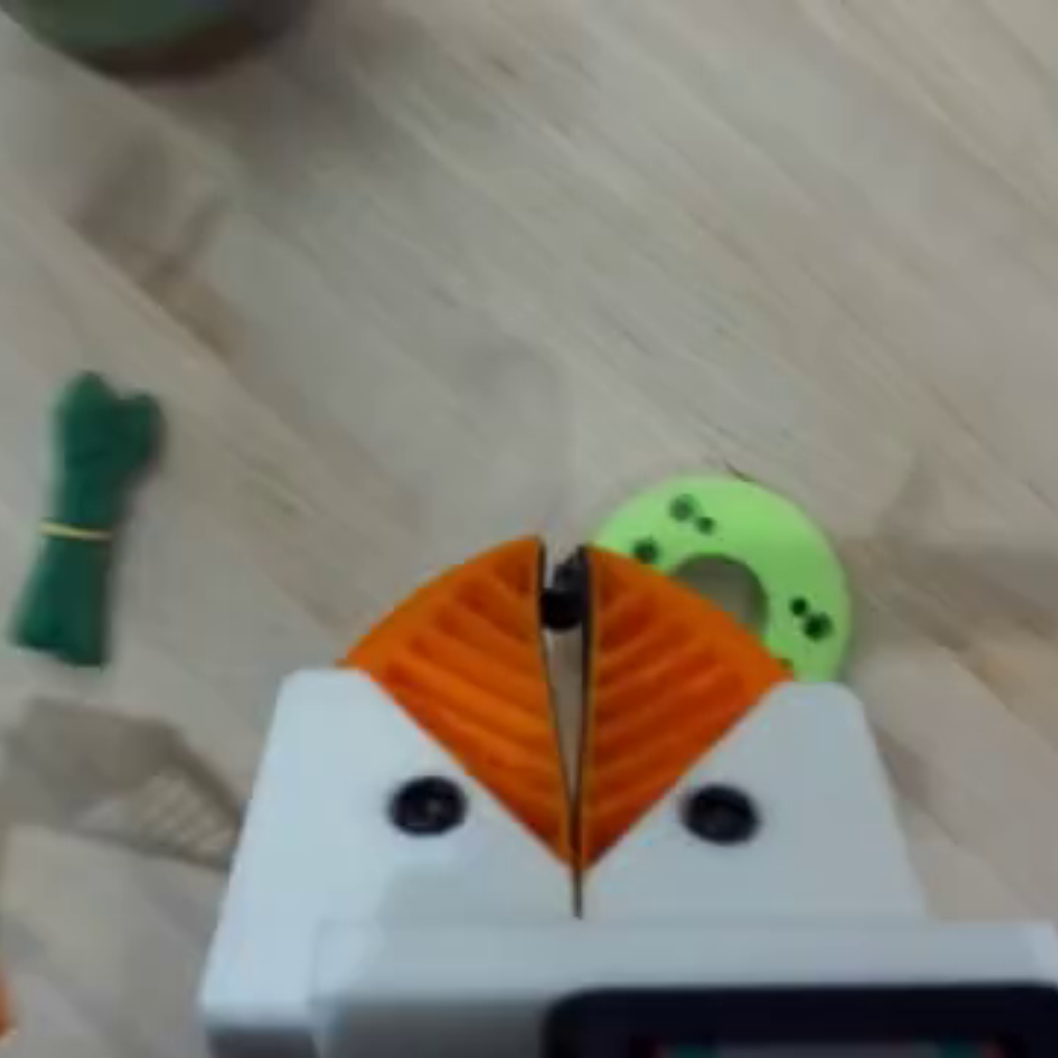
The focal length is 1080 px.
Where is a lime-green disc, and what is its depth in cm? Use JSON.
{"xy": [727, 577], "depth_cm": 37.2}
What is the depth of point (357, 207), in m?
0.383
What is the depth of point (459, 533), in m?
0.379
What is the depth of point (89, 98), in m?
0.388
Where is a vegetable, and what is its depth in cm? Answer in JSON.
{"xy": [83, 512], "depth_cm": 36.4}
